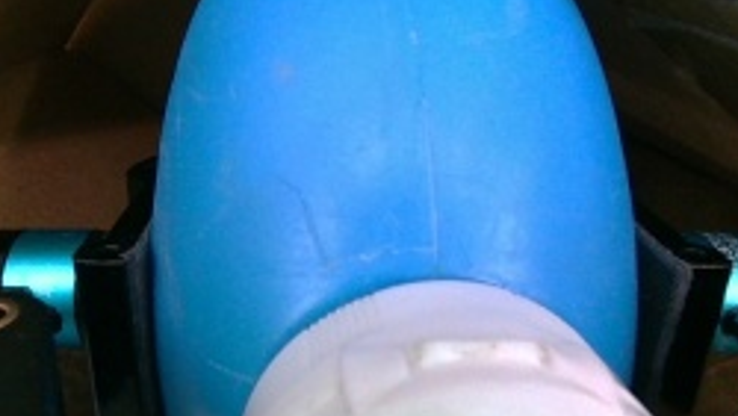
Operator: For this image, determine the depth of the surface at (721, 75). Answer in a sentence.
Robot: The surface at (721, 75) appears at a camera distance of 9.0 centimetres.
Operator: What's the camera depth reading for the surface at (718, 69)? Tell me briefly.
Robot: The surface at (718, 69) is at a depth of 8.8 centimetres.
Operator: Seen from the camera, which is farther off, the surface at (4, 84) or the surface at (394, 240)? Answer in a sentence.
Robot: When the surface at (4, 84) and the surface at (394, 240) are compared by camera distance, the farther is the surface at (4, 84).
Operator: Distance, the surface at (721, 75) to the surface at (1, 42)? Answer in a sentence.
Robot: The 3D distance between the surface at (721, 75) and the surface at (1, 42) comes to 14.4 centimetres.
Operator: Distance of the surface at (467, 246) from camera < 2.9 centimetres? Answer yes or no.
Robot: no
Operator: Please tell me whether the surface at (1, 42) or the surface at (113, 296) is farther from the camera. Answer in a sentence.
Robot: Ranking the surface at (1, 42) and the surface at (113, 296) by depth, the farther comes out as the surface at (1, 42).
